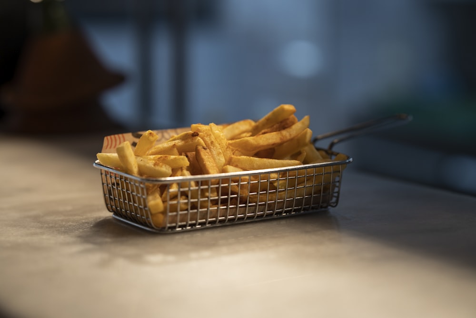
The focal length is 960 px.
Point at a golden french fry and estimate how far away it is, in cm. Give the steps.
Location: (269, 138)
Edge pixels: (231, 146), (308, 125)
Apparent size = √((308 - 231)² + (146 - 125)²) = 80 px
Real size ≈ 7.2 cm
Depth = focal length × real size / apparent size = 960 × 7.2 / 80 = 86.4 cm
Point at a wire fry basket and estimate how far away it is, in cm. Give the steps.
Location: (231, 190)
Edge pixels: (110, 210), (410, 119)
Apparent size = √((410 - 110)² + (210 - 119)²) = 313 px
Real size ≈ 27.5 cm
Depth = focal length × real size / apparent size = 960 × 27.5 / 313 = 84.3 cm
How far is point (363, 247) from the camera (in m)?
0.810
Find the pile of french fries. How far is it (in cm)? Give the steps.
Location: (218, 159)
Edge pixels: (102, 163), (344, 158)
Apparent size = √((344 - 102)² + (163 - 158)²) = 242 px
Real size ≈ 21.2 cm
Depth = focal length × real size / apparent size = 960 × 21.2 / 242 = 84.1 cm
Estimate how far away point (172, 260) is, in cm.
77.0
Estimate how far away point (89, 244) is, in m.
0.811
